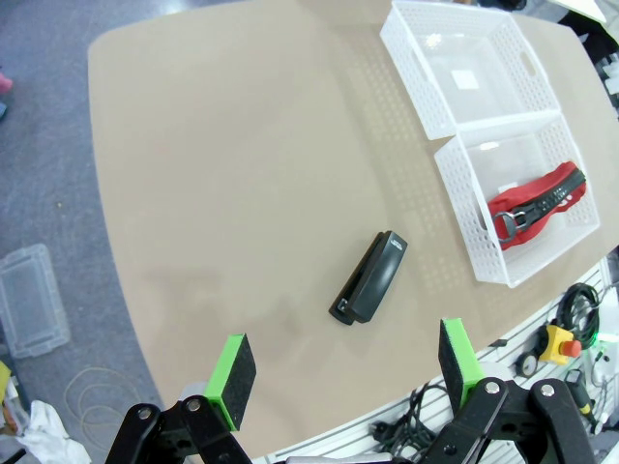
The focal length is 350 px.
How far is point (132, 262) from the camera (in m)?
0.359
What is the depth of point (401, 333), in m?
0.426
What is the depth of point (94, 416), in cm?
101.7
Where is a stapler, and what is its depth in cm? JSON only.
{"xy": [369, 278], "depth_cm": 37.7}
